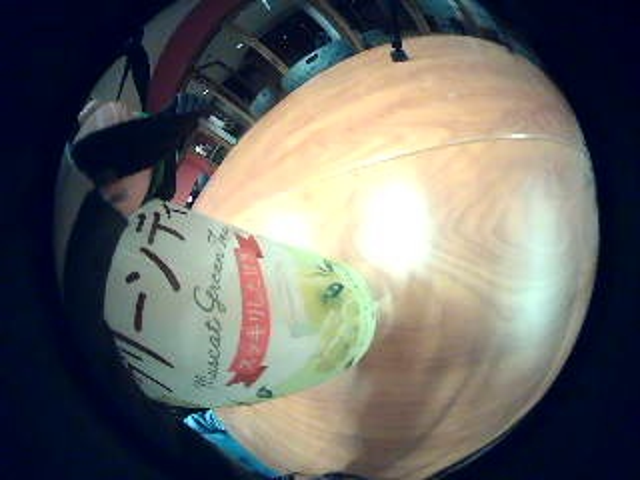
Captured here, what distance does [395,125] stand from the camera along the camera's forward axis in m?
0.132

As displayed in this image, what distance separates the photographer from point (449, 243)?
80mm

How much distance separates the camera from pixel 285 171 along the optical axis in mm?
221

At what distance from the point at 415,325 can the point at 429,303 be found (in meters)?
0.017

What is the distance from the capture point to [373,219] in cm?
11.6

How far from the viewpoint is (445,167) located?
9.2 centimetres

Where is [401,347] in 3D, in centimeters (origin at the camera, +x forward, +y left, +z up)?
(7.6, -5.0, -7.6)

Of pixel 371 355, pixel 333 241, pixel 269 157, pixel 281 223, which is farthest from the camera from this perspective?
pixel 269 157

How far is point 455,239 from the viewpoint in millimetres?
78

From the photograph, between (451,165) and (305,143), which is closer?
(451,165)

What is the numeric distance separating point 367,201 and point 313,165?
0.099m

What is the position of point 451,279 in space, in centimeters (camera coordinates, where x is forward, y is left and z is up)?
(7.3, -7.8, -3.0)

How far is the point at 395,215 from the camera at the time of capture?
4.20 inches

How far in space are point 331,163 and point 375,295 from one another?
144mm

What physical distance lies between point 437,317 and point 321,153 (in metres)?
0.206

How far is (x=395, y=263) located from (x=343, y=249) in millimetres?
44

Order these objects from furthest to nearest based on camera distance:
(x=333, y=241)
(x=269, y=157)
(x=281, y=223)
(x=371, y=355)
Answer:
(x=269, y=157) → (x=281, y=223) → (x=333, y=241) → (x=371, y=355)

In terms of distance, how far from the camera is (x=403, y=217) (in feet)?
0.337

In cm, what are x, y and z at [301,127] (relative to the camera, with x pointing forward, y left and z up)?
(24.9, 4.5, 19.9)

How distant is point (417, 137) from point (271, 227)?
0.651 ft

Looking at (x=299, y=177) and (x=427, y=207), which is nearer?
(x=427, y=207)

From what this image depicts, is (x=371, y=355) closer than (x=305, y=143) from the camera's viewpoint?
Yes

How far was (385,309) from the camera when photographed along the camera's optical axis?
0.091m
